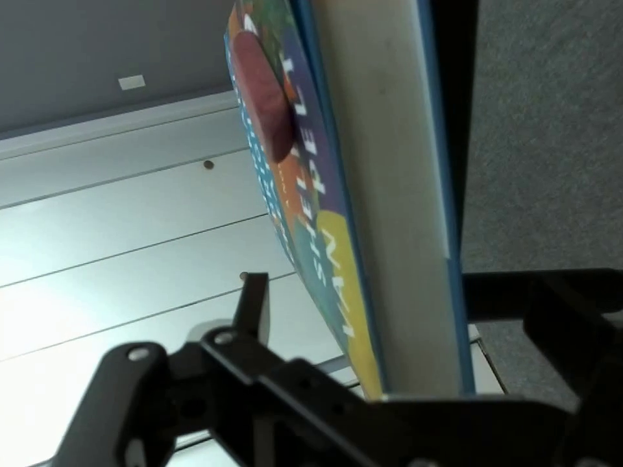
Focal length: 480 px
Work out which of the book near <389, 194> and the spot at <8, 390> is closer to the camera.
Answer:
the book near <389, 194>
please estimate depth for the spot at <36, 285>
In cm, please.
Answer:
about 220 cm
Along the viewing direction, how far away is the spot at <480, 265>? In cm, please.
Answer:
about 107 cm
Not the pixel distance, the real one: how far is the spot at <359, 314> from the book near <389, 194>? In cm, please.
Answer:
about 4 cm
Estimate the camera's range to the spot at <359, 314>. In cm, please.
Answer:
about 15 cm
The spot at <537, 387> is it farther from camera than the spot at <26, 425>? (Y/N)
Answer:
N
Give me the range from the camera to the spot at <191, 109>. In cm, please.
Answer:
about 284 cm
